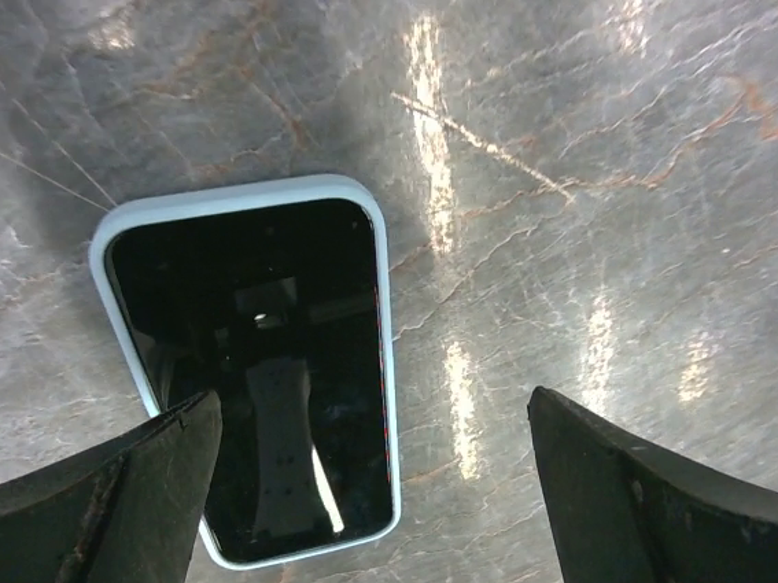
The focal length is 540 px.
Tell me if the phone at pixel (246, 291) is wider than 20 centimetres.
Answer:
No
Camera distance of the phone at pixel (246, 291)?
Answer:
~14.6 centimetres
